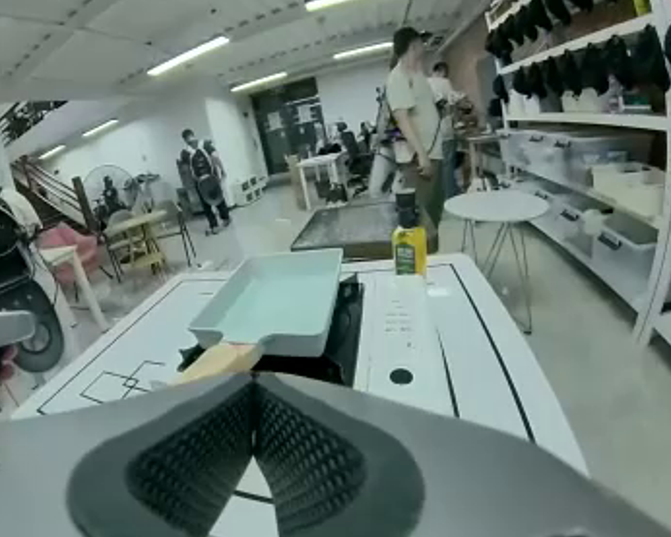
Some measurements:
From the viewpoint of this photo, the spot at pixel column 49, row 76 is 2.21 metres away.
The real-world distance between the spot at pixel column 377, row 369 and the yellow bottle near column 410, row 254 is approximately 0.24 metres.
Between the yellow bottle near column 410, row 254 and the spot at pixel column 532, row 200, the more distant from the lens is the spot at pixel column 532, row 200.
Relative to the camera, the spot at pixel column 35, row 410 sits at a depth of 0.32 metres.
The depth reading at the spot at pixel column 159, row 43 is 2.78 metres.
